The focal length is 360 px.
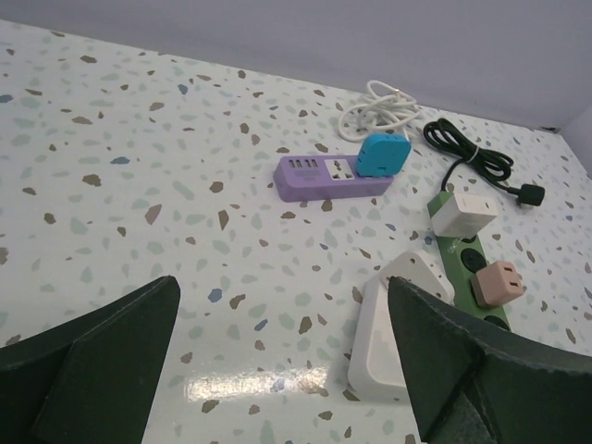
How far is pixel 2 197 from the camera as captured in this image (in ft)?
1.12

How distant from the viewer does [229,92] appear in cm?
52.5

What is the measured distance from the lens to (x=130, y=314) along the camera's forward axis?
106mm

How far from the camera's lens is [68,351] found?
78 mm

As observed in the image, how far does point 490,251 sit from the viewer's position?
0.52 m

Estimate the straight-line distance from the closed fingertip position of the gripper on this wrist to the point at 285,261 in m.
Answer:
0.25

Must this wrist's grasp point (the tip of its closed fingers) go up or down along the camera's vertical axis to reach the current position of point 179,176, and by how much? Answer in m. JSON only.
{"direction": "up", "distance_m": 0.081}

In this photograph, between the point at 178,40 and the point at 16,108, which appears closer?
the point at 16,108

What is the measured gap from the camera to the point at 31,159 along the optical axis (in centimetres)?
37.1

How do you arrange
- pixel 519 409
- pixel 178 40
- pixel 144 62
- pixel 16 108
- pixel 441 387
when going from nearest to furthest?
pixel 519 409 → pixel 441 387 → pixel 16 108 → pixel 144 62 → pixel 178 40

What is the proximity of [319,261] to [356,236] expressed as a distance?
0.219 feet

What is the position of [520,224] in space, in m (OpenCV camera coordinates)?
(0.352, -0.001, 0.576)

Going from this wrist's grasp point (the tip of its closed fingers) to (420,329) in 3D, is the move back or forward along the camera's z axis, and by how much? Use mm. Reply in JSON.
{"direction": "back", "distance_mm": 40}

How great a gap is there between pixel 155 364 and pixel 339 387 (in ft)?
0.86

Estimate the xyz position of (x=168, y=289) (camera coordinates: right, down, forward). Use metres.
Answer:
(-0.051, 0.025, 0.137)

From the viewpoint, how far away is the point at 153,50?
0.53 metres

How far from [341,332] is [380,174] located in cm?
21.1

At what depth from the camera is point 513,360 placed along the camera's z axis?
0.07 metres

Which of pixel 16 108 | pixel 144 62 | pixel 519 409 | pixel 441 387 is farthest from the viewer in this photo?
pixel 144 62

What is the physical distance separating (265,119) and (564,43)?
1.820 feet

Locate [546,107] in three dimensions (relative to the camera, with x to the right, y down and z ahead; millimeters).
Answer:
(523, -251, 763)

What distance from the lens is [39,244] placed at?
1.076 ft

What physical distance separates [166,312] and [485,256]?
487 millimetres

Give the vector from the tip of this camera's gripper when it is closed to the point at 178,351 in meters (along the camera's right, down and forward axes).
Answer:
(-0.101, 0.087, 0.169)

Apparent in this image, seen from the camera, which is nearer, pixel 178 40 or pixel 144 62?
pixel 144 62

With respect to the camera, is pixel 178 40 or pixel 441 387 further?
pixel 178 40

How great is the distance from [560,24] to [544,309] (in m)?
0.47
